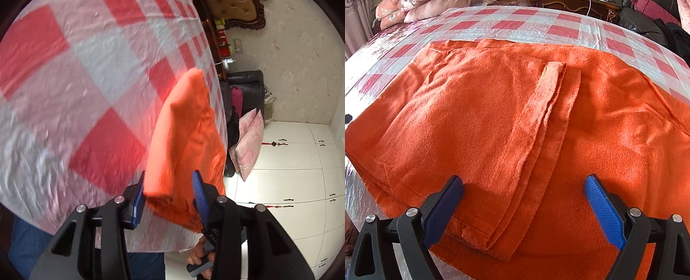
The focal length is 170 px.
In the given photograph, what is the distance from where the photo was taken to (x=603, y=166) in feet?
0.374

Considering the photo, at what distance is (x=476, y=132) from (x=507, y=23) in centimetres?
28.5

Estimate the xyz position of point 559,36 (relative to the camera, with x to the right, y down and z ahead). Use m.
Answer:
(0.073, -0.181, 0.244)

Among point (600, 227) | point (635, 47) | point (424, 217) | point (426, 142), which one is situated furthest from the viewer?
point (635, 47)

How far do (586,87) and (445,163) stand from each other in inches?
5.64

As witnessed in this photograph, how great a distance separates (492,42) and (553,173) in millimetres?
185

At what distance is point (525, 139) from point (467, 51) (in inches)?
5.72

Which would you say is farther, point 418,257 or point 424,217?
point 424,217

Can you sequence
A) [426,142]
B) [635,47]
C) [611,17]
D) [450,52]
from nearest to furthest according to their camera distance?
[426,142], [450,52], [635,47], [611,17]

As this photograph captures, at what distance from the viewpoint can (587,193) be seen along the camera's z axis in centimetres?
10.2

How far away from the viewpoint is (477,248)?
88 millimetres

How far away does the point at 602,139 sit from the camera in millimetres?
124

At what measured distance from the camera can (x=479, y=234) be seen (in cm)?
9.2

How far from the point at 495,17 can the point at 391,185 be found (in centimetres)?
39.3

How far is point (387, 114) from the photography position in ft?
0.526

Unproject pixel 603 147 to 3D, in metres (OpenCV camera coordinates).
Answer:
(0.069, 0.007, 0.122)

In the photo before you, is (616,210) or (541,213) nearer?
(616,210)

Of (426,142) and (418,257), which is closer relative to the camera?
(418,257)

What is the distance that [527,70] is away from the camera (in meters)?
0.161

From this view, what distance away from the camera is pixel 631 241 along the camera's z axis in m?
0.048

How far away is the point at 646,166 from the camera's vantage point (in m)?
0.104

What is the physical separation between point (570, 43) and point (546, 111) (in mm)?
176

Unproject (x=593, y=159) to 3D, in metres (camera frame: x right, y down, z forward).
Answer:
(0.058, 0.016, 0.119)
